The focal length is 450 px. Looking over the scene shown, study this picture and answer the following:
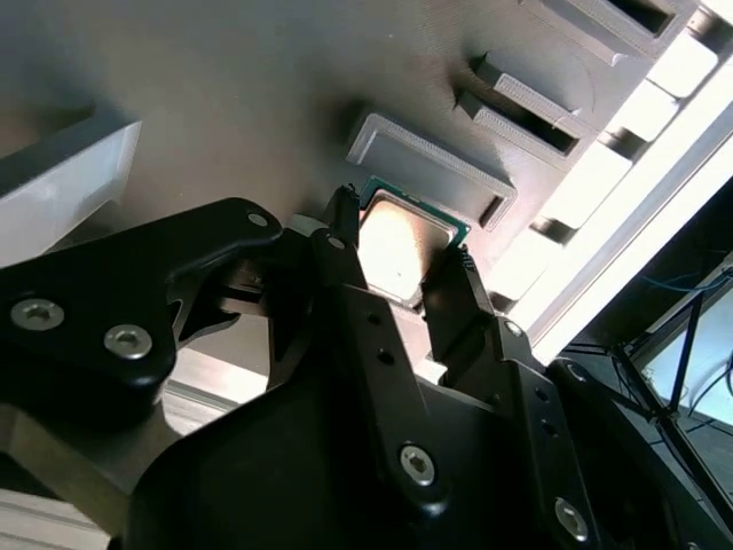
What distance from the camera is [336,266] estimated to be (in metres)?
0.104

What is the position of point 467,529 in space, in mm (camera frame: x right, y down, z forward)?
(15, 37, 64)

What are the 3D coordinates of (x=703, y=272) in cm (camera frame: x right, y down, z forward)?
(82.8, -0.1, 109.8)

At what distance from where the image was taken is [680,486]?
88 millimetres

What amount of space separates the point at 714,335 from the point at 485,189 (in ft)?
4.280

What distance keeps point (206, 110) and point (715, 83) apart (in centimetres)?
17.2

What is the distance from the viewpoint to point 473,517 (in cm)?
6.7

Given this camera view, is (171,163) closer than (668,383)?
Yes

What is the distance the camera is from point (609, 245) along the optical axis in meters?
0.185

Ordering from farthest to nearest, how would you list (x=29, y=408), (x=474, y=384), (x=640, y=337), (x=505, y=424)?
(x=640, y=337)
(x=474, y=384)
(x=505, y=424)
(x=29, y=408)

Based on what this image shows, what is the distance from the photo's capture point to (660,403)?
101.2cm

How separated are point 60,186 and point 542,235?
6.59 inches

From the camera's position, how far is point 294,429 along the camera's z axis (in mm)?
68

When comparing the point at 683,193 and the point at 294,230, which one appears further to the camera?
the point at 683,193

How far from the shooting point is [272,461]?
0.204 feet

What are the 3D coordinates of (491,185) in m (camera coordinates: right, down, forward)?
(0.043, -0.029, 0.152)

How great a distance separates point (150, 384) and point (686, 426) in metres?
1.903

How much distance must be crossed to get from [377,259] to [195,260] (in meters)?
0.074

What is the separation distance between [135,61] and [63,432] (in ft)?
0.413

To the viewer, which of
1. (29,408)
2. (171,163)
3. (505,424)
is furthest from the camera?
(171,163)

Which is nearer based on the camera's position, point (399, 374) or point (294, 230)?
point (399, 374)

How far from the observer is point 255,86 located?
14.7cm

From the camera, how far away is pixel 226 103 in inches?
5.91
